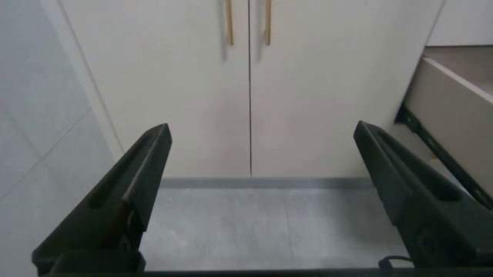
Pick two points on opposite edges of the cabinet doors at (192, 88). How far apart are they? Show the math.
Actual size: about 39.6 cm
Edges: (98, 88), (249, 88)
Size in the image = 249 - 98 = 151 px
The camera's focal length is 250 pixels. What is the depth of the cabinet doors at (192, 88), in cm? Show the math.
Depth = focal length * actual size / size in the image = 250 * 39.6 / 151 = 65.6 cm
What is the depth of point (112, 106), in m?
0.686
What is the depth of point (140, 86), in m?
0.646
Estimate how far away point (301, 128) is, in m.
0.723
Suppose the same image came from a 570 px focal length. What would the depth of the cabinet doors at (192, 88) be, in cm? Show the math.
Depth = focal length * actual size / size in the image = 570 * 39.6 / 151 = 149.5 cm
